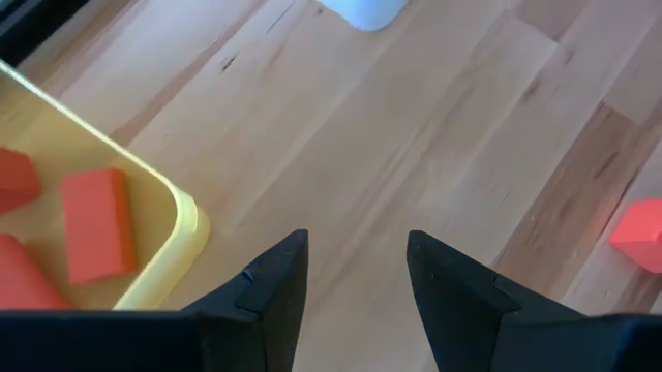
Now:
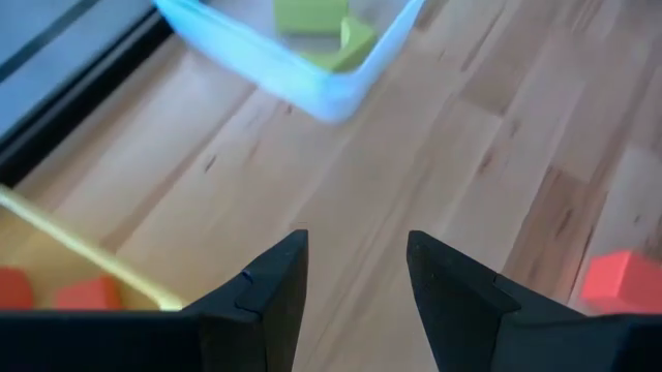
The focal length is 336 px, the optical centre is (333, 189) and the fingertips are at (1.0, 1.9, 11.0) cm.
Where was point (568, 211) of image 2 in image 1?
[613, 154]
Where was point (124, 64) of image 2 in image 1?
out of view
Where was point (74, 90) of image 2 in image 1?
out of view
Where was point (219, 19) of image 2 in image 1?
out of view
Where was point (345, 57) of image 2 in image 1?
out of view
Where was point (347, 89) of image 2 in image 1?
out of view
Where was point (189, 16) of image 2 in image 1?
out of view
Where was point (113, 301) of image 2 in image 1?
[123, 194]
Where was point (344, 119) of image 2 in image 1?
[382, 27]
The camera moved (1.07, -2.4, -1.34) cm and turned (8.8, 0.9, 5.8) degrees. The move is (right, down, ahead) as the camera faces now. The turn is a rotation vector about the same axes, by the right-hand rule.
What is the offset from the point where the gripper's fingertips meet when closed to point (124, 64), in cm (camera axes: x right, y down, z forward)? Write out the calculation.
Same point in image 1: out of view, so can't triangulate
Estimated depth ≈ 26.8 cm
Right of the camera ≈ -16.9 cm
Down from the camera ≈ -10.1 cm
Offset = (right, down, depth) − fingertips = (-16.9, -10.1, 26.8) − (1.0, 1.9, 11.0) = (-17.9, -12.0, 15.8) cm
Would closing now pinch that exact spot? no
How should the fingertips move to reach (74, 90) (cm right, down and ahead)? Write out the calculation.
Same point in image 1: out of view, so can't triangulate
Estimated depth ≈ 25.0 cm
Right of the camera ≈ -19.5 cm
Down from the camera ≈ -7.5 cm
Offset = (right, down, depth) − fingertips = (-19.5, -7.5, 25.0) − (1.0, 1.9, 11.0) = (-20.5, -9.4, 14.0) cm
Would closing now pinch that exact spot? no
